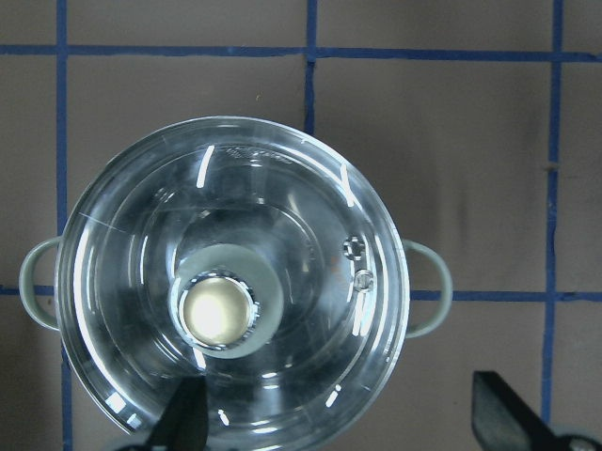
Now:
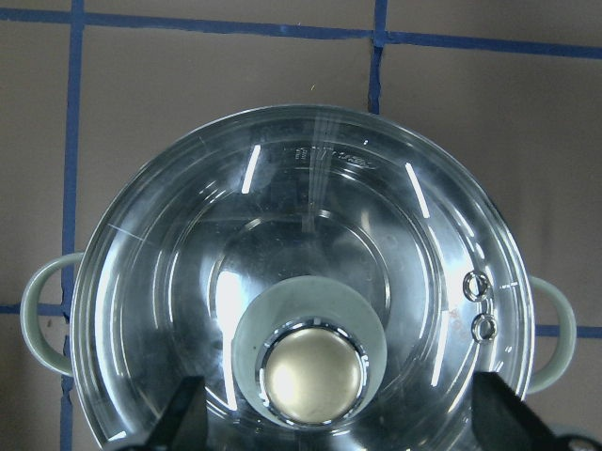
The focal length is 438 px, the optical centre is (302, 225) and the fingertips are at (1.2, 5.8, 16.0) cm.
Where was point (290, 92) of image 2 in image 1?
[239, 102]
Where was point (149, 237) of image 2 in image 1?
[116, 223]
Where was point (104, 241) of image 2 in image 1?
[78, 226]
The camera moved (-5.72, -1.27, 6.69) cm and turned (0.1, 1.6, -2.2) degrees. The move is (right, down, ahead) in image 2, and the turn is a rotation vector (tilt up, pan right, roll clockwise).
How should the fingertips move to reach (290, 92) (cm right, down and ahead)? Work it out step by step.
Same point in image 1: (239, 102)
Lens distortion: small
Corrected for the turn = (239, 102) rotated by (-0.1, -1.6, 2.2) degrees = (231, 100)
Disparity in x = 231 - 290 = -59 px
Pixels from centre = 231 - 302 = -71 px
Depth = (focal length · move right - pixels from centre · move ahead) / disparity = (438 · (-5.72) - (-71) · 6.69) / (-59) = (-2505.36 - (-474.99)) / (-59) = -2030.37 / (-59) = 34.4 cm
Right of the camera = (x - centre x) · depth / focal length = (290 - 302) · 34.4 / 438 = -0.9 cm
Down from the camera = (y - centre y) · depth / focal length = (92 - 225) · 34.4 / 438 = -10.4 cm
From the fingertips = (right, down, depth) - fingertips = (-0.9, -10.4, 34.4) - (1.2, 5.8, 16.0) = (-2.1, -16.2, 18.4) cm
Between the fingers? no
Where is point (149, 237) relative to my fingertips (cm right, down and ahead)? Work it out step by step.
Same point in image 1: (116, 223)
Lens distortion: small
Corrected for the turn = (116, 223) rotated by (-0.1, -1.6, 2.2) degrees = (102, 216)
Disparity in x = 102 - 149 = -47 px
Pixels from centre = 102 - 302 = -200 px
Depth = (focal length · move right - pixels from centre · move ahead) / disparity = (438 · (-5.72) - (-200) · 6.69) / (-47) = (-2505.36 - (-1338)) / (-47) = -1167.36 / (-47) = 24.8 cm
Right of the camera = (x - centre x) · depth / focal length = (149 - 302) · 24.8 / 438 = -8.7 cm
Down from the camera = (y - centre y) · depth / focal length = (237 - 225) · 24.8 / 438 = 0.7 cm
From the fingertips = (right, down, depth) - fingertips = (-8.7, 0.7, 24.8) - (1.2, 5.8, 16.0) = (-9.9, -5.1, 8.8) cm
Between the fingers? no
